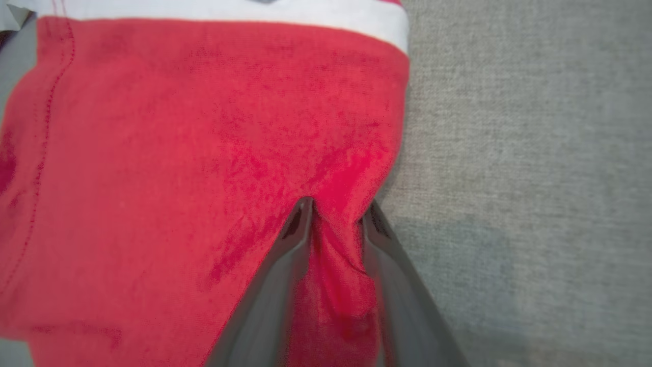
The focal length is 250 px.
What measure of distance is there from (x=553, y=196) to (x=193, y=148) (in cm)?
13.7

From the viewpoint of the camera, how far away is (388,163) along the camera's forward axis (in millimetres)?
86

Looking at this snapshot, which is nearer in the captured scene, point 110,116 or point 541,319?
point 541,319

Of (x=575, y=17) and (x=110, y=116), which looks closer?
(x=575, y=17)

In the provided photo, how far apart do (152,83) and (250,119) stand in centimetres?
5.7

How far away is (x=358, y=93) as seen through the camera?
0.311 feet

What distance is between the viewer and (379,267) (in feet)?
0.221

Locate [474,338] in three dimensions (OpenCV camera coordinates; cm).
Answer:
(4.7, 4.9, 7.6)

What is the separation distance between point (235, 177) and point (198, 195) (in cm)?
1.8

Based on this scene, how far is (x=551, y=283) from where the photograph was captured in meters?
0.072

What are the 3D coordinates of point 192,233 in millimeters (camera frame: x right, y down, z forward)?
(-53, 21, 100)

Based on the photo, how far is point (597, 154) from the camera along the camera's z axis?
0.246ft

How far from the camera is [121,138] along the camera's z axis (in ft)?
0.380

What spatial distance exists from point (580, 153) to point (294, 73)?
0.346 ft

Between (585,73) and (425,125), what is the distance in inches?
2.18

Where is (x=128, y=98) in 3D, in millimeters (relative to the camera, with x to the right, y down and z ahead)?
(-95, -40, 118)

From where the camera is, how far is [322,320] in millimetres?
83

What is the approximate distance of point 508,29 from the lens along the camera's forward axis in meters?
0.091

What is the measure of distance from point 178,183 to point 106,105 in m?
0.057

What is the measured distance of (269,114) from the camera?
0.106 meters

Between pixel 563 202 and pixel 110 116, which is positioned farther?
pixel 110 116
